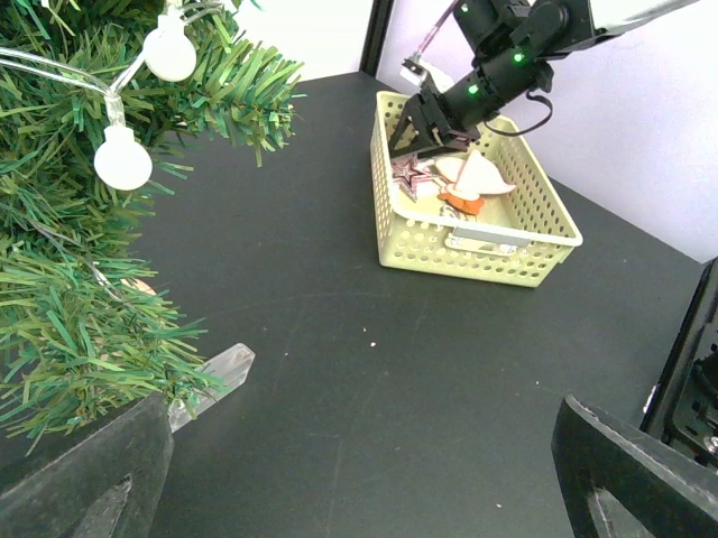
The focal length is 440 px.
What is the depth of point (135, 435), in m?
0.081
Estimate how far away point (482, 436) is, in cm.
36.1
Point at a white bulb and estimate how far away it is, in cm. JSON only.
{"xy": [123, 163], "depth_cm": 13.1}
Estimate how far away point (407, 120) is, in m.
0.556
